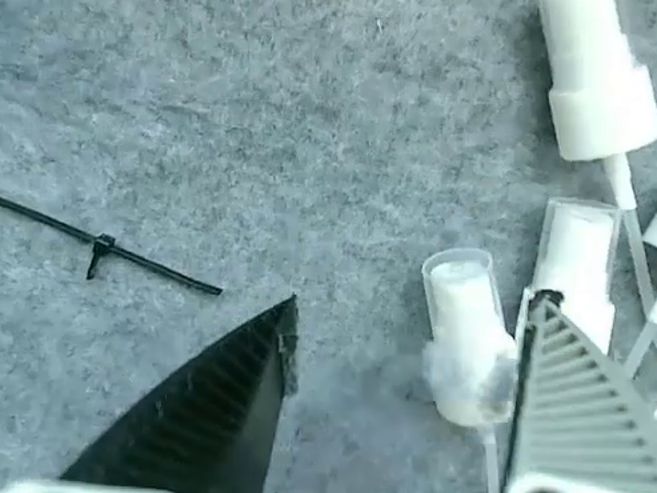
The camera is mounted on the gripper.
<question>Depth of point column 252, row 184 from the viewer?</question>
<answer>16.2 centimetres</answer>
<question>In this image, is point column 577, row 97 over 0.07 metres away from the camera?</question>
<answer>yes</answer>
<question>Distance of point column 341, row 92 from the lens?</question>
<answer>15.6 centimetres</answer>
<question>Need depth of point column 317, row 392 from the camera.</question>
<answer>17.4 centimetres</answer>
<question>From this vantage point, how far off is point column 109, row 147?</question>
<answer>16.0 centimetres</answer>
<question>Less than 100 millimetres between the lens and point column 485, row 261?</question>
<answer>no</answer>
